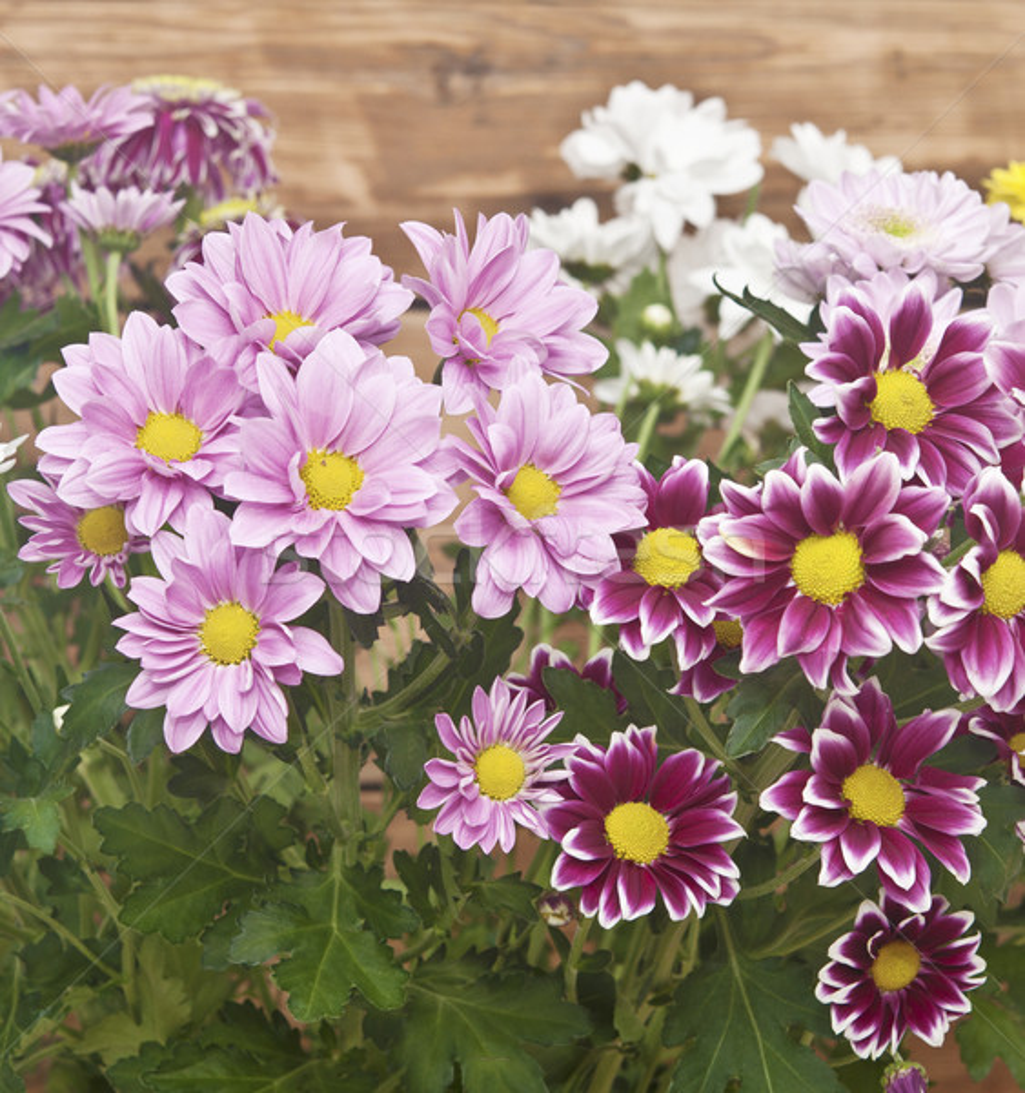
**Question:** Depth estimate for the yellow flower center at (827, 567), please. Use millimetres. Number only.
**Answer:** 423

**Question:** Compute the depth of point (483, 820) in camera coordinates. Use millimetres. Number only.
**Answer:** 466

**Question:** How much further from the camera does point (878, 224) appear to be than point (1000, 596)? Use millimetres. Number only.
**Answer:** 87

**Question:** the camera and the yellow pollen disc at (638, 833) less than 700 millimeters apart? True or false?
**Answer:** true

